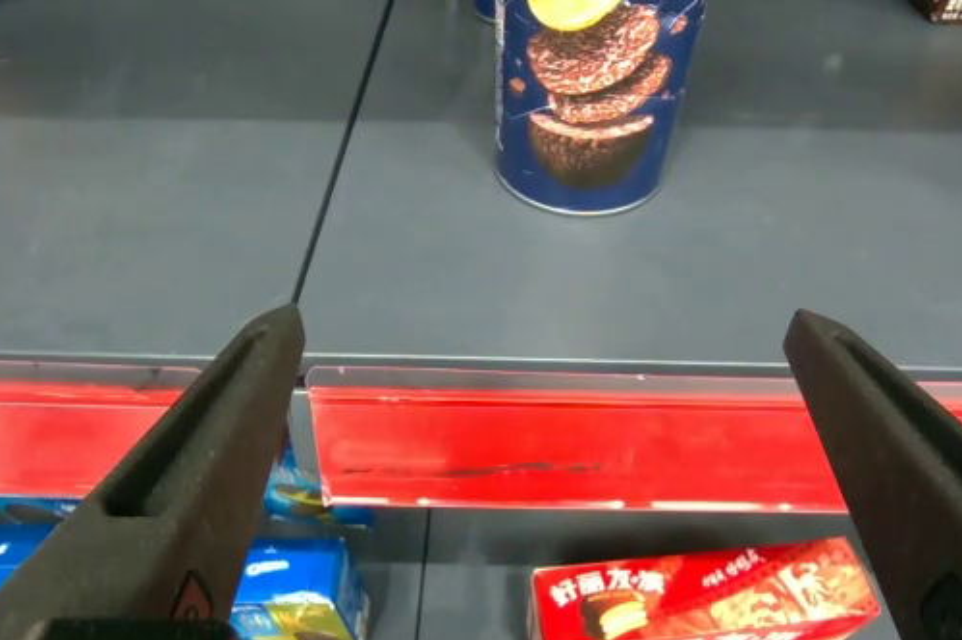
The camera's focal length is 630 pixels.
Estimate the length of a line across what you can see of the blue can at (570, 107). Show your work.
Actual size: about 6.1 cm
Edge pixels: (496, 107), (677, 107)
Apparent size = 677 - 496 = 181 px
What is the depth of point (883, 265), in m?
0.214
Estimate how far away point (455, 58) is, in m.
0.303
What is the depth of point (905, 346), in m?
0.191
